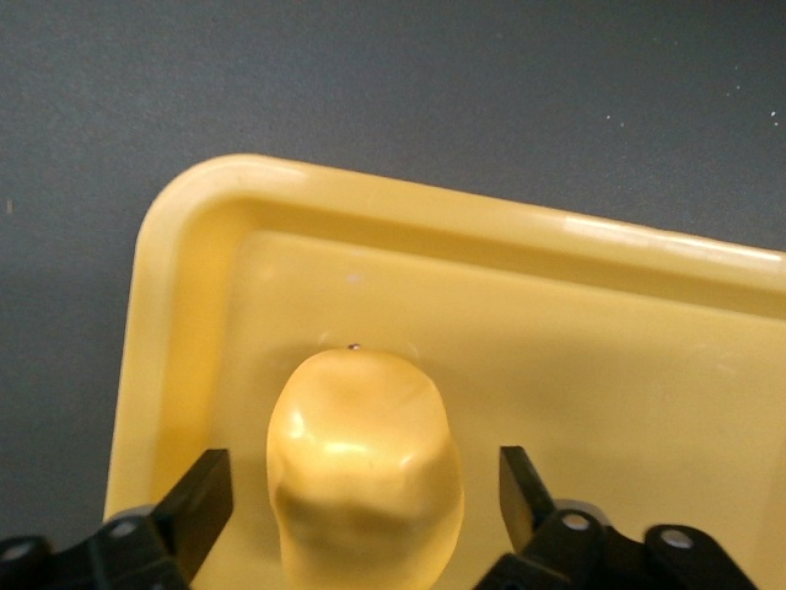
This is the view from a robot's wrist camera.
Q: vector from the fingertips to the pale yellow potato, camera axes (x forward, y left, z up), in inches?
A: (-0.7, 0.0, 0.4)
